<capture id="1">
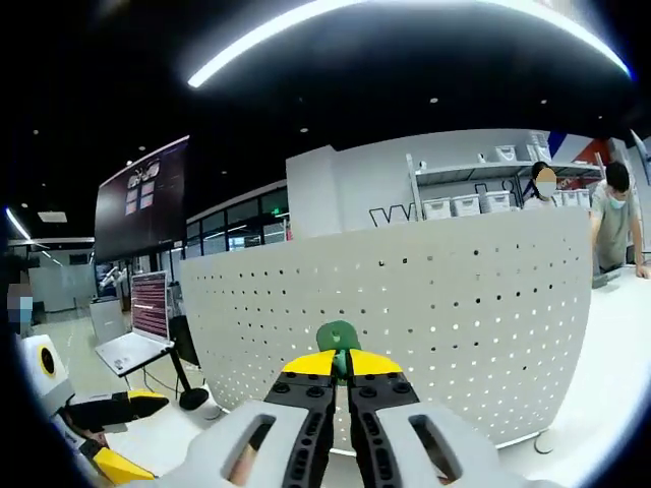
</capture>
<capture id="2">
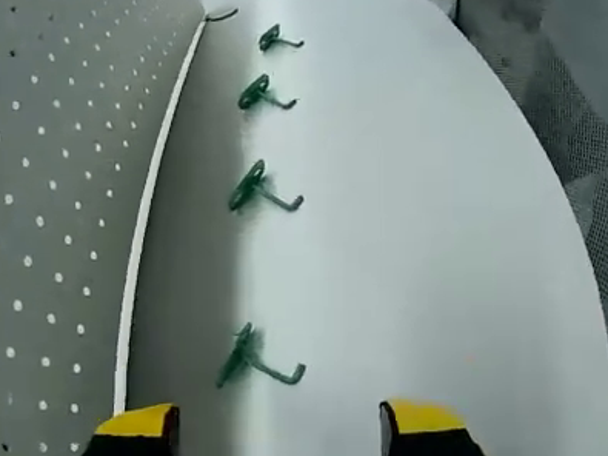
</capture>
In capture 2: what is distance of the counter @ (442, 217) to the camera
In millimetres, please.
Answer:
I'd say 212 mm.
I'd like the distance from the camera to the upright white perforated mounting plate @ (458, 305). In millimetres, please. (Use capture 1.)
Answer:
Somewhere near 196 mm.
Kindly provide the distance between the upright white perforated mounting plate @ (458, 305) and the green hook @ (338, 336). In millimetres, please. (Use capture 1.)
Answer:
~146 mm
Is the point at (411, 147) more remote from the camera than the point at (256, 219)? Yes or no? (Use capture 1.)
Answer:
no
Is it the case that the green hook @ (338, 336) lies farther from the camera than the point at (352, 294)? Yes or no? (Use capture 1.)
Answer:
no
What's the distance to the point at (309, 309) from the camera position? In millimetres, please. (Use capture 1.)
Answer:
Looks like 257 mm.
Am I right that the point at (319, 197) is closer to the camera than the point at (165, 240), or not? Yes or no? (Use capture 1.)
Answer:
no
